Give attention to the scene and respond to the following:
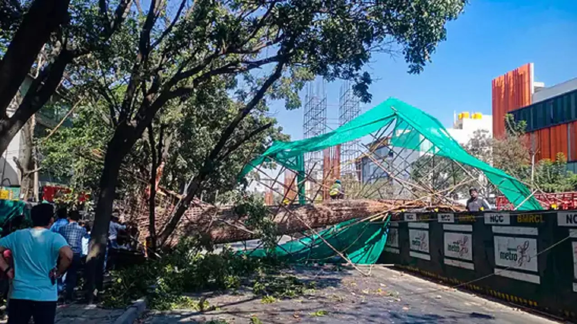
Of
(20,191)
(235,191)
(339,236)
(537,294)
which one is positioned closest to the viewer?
(537,294)

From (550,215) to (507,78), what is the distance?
4578cm

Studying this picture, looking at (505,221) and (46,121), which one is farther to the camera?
(46,121)

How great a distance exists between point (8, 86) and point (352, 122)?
1042 cm

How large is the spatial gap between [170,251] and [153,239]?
104 cm

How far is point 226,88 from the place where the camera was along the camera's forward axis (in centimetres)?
1636

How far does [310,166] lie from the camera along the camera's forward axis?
23172 millimetres

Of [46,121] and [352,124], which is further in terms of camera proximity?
[46,121]

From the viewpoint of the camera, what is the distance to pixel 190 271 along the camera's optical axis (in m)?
12.0

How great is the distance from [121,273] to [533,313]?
815cm

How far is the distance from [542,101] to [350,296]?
38673 mm

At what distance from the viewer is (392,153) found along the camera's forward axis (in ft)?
59.4

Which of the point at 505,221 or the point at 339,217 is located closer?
the point at 505,221

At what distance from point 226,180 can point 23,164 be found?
425 inches

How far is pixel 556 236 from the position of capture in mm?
8555

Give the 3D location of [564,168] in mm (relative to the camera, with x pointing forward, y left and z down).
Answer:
(36188, -19133, 422)

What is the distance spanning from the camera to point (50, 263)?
4738 millimetres

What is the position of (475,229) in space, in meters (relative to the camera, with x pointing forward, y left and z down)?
(11.02, -3.95, 1.43)

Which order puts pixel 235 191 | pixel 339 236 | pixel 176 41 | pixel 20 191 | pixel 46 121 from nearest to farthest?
pixel 176 41 < pixel 235 191 < pixel 339 236 < pixel 20 191 < pixel 46 121

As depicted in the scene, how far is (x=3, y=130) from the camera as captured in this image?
745 centimetres

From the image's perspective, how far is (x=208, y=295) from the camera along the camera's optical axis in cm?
1107

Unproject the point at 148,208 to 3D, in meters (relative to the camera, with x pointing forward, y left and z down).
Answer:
(15.46, 4.16, 1.38)

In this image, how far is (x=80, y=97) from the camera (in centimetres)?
1450
